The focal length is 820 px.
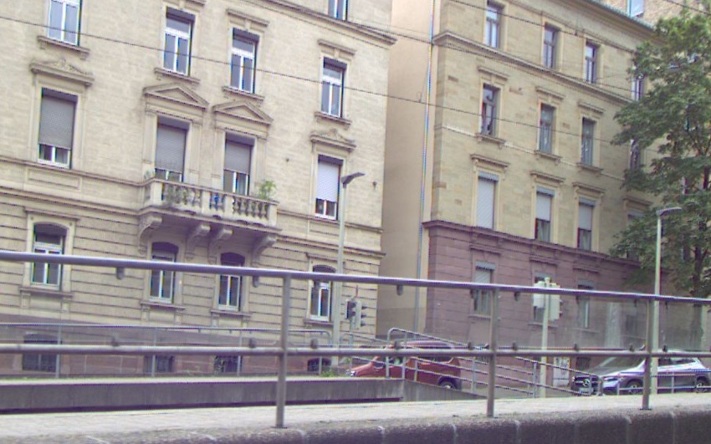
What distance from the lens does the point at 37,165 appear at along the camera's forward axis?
22.4 meters

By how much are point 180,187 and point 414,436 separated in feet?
66.2

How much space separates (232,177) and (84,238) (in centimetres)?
585

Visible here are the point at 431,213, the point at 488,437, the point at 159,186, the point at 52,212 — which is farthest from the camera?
the point at 431,213

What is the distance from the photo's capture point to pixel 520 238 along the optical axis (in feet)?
114

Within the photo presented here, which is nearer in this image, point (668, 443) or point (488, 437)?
point (488, 437)

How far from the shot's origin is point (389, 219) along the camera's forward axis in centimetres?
3389

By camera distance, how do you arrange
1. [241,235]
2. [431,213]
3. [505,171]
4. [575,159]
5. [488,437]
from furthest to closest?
[575,159], [505,171], [431,213], [241,235], [488,437]

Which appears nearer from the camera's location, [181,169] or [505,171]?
[181,169]

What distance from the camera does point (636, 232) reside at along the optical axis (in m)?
34.3

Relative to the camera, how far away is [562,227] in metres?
36.7

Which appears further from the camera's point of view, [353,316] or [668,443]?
[353,316]

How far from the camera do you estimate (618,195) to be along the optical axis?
39327 mm

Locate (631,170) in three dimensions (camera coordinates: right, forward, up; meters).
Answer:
(11.27, 37.03, 1.89)

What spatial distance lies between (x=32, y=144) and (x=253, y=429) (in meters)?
20.3

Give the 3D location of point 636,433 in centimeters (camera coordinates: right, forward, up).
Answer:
(212, 656, -157)

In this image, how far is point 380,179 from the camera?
114 feet

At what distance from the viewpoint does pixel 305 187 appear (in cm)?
2837

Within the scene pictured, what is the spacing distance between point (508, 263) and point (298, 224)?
10321mm

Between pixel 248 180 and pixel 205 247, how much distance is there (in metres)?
2.73

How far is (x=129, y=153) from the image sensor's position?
79.9 ft

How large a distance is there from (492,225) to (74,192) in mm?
17213

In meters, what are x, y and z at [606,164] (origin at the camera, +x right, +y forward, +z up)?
(10.85, 39.10, 2.30)
